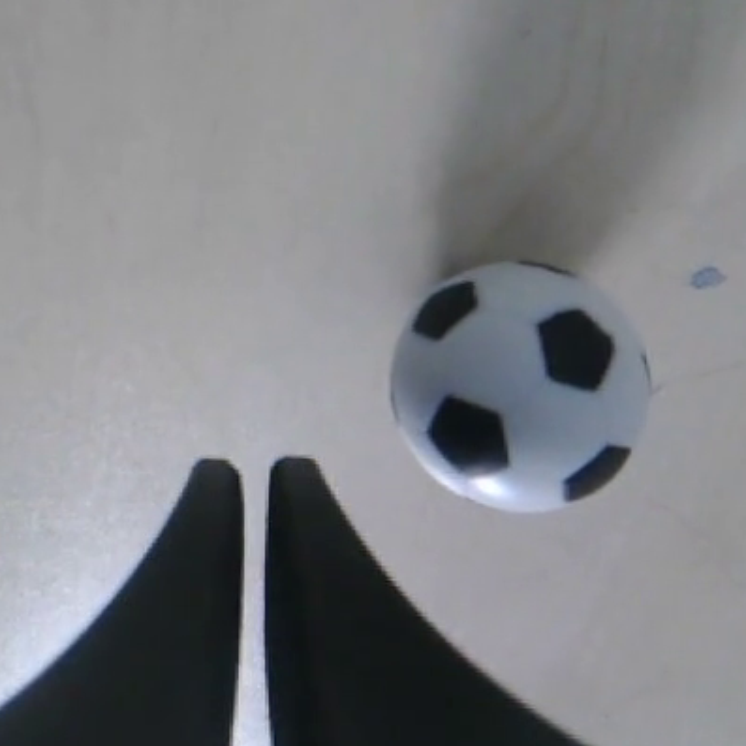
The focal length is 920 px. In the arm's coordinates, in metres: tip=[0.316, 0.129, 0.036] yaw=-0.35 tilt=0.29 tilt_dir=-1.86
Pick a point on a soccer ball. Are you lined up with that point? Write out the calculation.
Soccer ball: at (521, 367)
Where the gripper would land: (254, 329)
Offset right in the image: about 0.034 m
Offset up in the image: about 0.019 m (measured parallel to the ground, though from here the point appears below the landing spot)
Image right, in the arm's axes = (cos(yaw), sin(yaw)) = (cos(-0.35), sin(-0.35)) = (0.939, -0.343)
Image up, in the arm's axes = (-sin(yaw), cos(yaw)) = (0.343, 0.939)
Move = offset right * image right + offset up * image up = 0.034 * (0.939, -0.343) + 0.019 * (0.343, 0.939) = (0.038, 0.006) m
Goal = tip + move = (0.316, 0.129) + (0.038, 0.006) = (0.354, 0.135) m
Length of the move = sqrt(0.038^2 + 0.006^2) = 0.038 m
Lined up (within 0.02 m)? 0.038 >= 0.02, so no
